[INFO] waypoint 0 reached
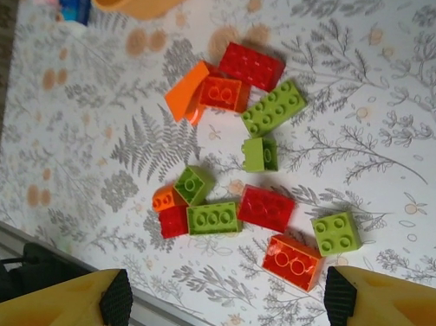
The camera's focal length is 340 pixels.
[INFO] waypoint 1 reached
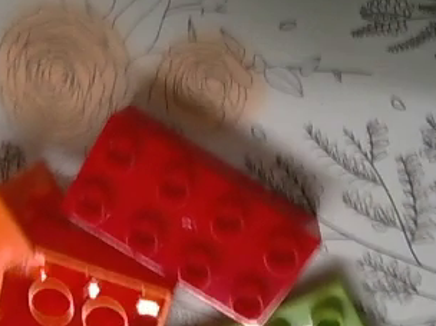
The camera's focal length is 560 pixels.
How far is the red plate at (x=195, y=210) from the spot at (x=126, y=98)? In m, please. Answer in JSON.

{"result_m": 0.040}

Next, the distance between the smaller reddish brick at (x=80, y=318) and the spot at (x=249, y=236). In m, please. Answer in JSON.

{"result_m": 0.053}

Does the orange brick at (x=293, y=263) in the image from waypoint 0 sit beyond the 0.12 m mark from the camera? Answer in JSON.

{"result": true}

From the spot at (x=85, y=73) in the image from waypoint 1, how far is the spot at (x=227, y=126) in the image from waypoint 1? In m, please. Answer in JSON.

{"result_m": 0.043}

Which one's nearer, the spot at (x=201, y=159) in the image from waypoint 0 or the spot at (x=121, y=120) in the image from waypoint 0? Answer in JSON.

{"result": "spot at (x=201, y=159) in the image from waypoint 0"}

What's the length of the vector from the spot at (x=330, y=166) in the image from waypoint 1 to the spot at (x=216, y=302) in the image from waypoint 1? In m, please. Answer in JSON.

{"result_m": 0.049}

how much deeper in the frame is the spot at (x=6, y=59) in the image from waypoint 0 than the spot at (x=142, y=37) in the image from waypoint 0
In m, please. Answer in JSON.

{"result_m": 0.259}

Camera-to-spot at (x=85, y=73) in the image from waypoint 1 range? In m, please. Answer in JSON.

{"result_m": 0.158}

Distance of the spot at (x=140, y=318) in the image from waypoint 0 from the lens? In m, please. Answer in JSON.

{"result_m": 0.433}

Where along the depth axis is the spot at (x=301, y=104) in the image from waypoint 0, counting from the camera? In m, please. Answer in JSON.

{"result_m": 0.313}

